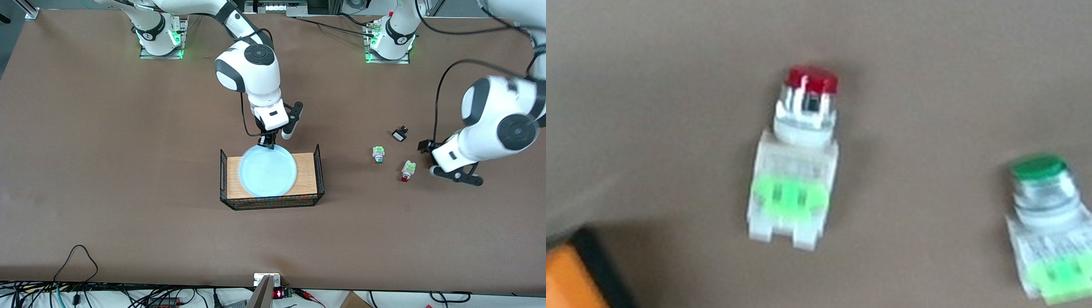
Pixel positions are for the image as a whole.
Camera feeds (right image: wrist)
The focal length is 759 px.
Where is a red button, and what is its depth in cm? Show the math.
Pixel: (796, 156)
Edge pixels: (782, 235), (814, 66)
Apparent span = √((814 − 782)² + (235 − 66)²) = 172 px
Actual span ≈ 8.2 cm
Depth = focal length × actual span ÷ apparent span = 759 × 8.2 ÷ 172 = 36.2 cm
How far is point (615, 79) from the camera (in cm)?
36.3
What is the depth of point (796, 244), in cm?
38.7
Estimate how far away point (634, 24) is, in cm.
35.4
